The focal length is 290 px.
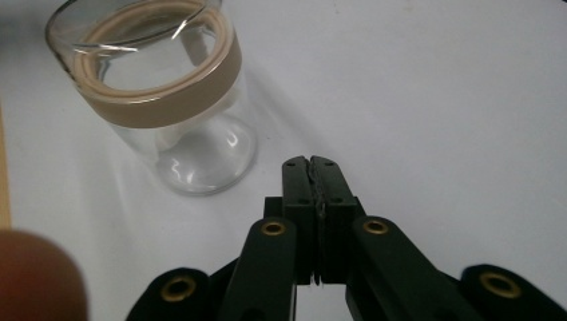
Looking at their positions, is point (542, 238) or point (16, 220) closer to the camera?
point (542, 238)

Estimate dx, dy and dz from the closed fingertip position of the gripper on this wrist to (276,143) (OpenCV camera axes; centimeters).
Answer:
(-1.4, -1.9, 10.2)

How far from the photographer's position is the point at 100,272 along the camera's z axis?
0.565 feet

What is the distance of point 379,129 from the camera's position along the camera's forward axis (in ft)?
0.71

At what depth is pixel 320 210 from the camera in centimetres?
8.0

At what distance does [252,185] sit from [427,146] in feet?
0.42

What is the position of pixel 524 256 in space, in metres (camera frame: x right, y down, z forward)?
(0.138, 0.055, 0.164)

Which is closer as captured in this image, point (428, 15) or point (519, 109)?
point (519, 109)

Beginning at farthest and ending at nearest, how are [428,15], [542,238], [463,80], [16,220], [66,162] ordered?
[428,15]
[463,80]
[66,162]
[16,220]
[542,238]

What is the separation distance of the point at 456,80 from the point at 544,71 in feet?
0.24

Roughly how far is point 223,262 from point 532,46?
0.31 metres

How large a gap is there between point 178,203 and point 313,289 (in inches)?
4.00

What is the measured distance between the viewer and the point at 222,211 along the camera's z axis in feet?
0.62

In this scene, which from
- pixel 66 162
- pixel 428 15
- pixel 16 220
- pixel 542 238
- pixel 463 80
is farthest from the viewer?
pixel 428 15

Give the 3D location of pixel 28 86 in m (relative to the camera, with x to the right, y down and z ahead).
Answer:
(-0.232, -0.067, 0.263)

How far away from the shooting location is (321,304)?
15.7 centimetres

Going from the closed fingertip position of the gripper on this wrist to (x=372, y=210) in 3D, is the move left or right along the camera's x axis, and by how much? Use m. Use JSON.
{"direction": "right", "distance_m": 0.048}

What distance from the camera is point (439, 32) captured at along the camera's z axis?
27.1 cm

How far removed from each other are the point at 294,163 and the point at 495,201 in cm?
15.2

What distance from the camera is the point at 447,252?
0.550ft

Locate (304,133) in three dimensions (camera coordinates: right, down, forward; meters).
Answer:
(0.016, -0.020, 0.218)

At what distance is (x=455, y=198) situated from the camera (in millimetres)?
184

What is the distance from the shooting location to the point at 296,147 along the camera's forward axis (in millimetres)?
212

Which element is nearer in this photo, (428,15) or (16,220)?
(16,220)

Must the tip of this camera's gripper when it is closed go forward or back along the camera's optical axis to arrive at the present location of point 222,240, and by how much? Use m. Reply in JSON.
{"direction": "forward", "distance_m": 0.066}

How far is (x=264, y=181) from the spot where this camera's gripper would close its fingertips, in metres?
0.09

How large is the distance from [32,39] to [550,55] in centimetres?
49.3
